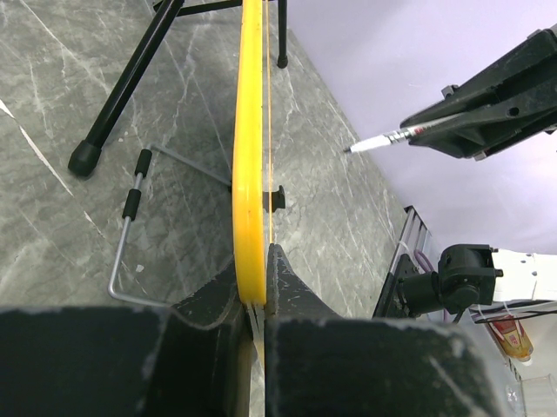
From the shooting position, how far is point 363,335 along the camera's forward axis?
0.108 ft

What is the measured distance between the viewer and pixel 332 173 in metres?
0.586

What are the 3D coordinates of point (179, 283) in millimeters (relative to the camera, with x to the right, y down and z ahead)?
(-85, 64, 296)

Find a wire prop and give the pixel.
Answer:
(130, 217)

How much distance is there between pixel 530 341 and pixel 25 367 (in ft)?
3.636

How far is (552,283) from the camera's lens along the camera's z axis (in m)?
0.447

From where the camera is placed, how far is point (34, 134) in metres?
0.258

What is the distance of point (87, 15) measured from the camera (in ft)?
1.113

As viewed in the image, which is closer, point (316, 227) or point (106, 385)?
point (106, 385)

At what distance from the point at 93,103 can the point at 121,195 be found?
92 mm

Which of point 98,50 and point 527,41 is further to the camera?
point 98,50

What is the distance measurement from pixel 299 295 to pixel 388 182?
2.379 ft

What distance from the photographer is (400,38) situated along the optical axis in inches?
26.26

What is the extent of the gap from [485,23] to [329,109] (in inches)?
12.19

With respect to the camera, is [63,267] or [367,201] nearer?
[63,267]

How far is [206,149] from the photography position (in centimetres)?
38.7

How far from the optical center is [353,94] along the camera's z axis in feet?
2.459

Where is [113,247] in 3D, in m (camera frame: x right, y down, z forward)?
(-0.129, 0.029, 0.267)
